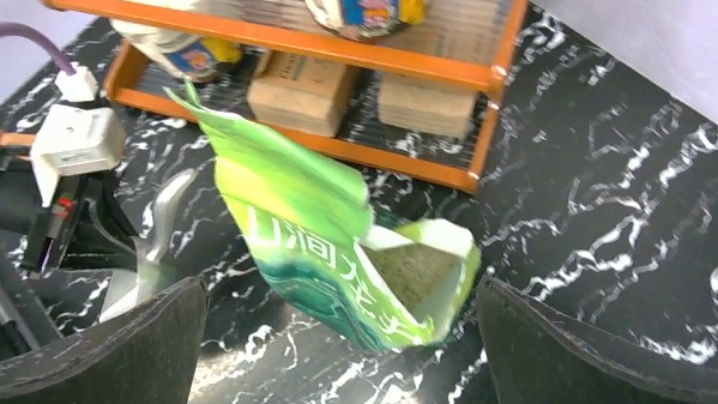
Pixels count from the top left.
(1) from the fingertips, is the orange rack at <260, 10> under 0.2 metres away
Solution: No
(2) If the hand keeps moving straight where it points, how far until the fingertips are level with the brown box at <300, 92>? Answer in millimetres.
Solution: Around 365 millimetres forward.
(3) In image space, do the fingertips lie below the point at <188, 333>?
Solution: No.
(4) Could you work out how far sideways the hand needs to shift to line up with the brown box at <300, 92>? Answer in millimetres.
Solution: From here, 50 millimetres left.
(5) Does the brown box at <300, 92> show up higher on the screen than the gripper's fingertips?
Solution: Yes.
